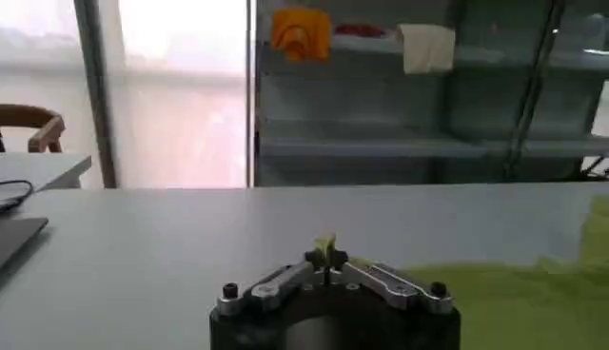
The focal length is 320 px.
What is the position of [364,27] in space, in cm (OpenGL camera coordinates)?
(21.7, 55.4, -114.2)

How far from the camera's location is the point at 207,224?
41.0cm

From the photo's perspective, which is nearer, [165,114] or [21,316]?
[21,316]

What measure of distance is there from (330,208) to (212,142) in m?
1.26

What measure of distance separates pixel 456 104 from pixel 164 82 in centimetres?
138.1

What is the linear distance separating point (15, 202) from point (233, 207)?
0.29 m

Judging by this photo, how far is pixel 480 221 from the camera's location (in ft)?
1.56

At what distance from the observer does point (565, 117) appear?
1.74m

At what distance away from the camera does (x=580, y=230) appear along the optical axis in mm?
467

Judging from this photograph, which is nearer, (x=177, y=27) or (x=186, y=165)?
(x=177, y=27)

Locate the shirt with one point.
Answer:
(523, 305)

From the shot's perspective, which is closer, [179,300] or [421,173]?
[179,300]

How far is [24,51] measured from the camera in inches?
53.92

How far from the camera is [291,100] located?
4.580 feet

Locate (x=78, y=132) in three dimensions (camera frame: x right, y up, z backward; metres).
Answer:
(-1.104, 0.225, -1.513)

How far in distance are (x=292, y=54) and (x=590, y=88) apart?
1768 millimetres

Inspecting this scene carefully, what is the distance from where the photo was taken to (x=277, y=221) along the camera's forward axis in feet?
1.42

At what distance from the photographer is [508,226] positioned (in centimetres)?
46.1
